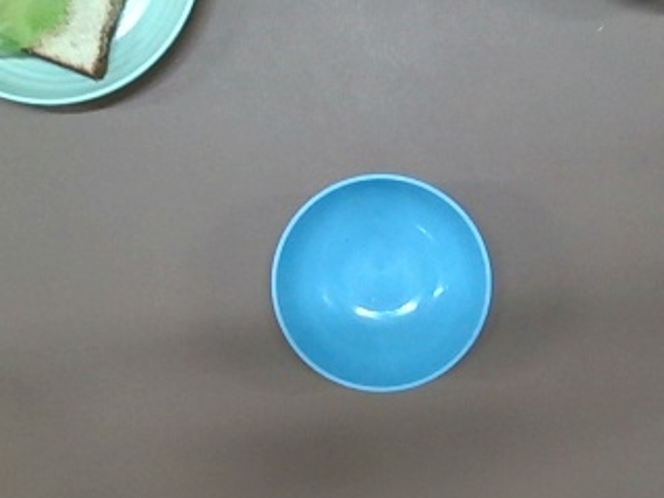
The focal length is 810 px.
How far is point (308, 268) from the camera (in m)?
0.51
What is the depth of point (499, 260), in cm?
54.2
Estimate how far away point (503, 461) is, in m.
0.57
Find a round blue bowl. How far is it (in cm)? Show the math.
Location: (380, 262)
Edges: (272, 283), (490, 283)
Apparent size = 490 − 272 = 218 px
Actual size ≈ 13.4 cm
Distance = focal length × actual size ÷ apparent size = 810 × 13.4 ÷ 218 = 49.8 cm
